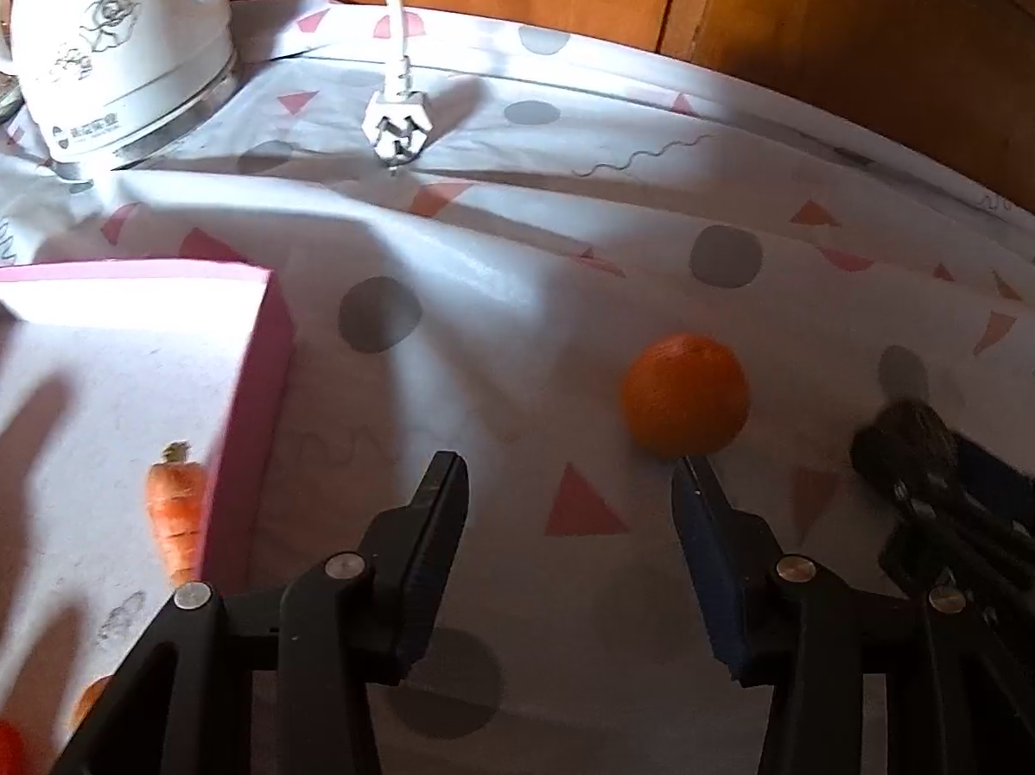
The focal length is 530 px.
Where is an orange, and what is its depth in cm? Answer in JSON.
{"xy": [686, 394], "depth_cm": 14.6}
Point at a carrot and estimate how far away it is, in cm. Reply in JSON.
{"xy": [176, 513], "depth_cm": 10.5}
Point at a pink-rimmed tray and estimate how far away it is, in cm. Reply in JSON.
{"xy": [260, 362], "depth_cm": 13.4}
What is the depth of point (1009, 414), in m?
0.200
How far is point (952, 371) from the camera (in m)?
0.208
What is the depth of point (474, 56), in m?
0.288
